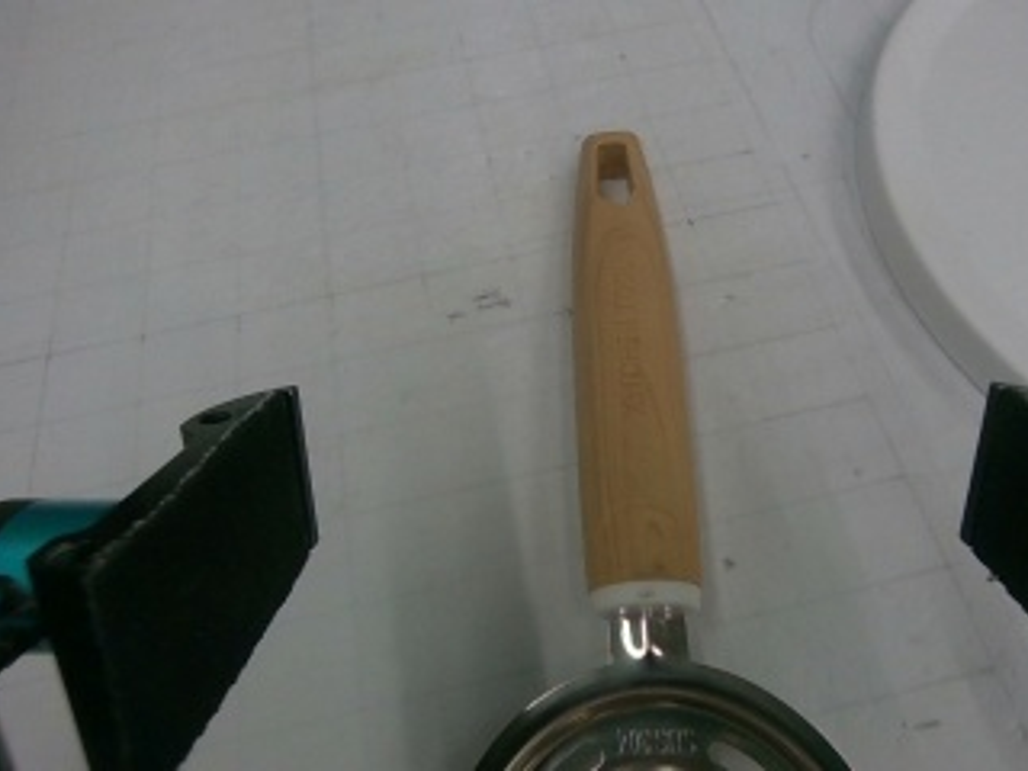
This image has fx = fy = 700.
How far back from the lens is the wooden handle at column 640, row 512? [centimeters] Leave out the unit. 12.8
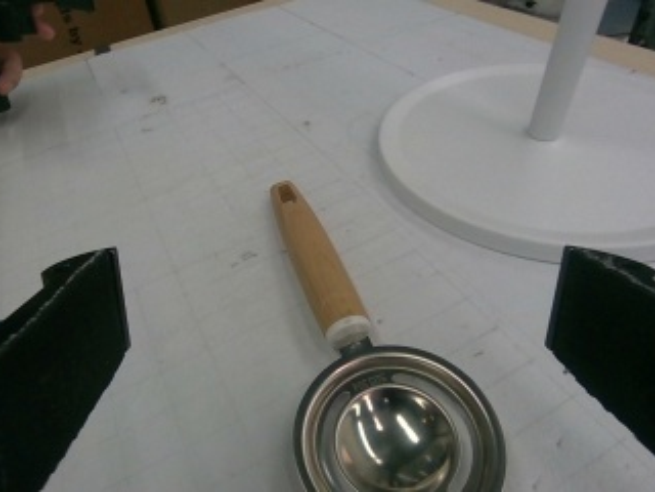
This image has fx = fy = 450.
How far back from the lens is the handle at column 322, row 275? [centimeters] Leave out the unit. 20.9
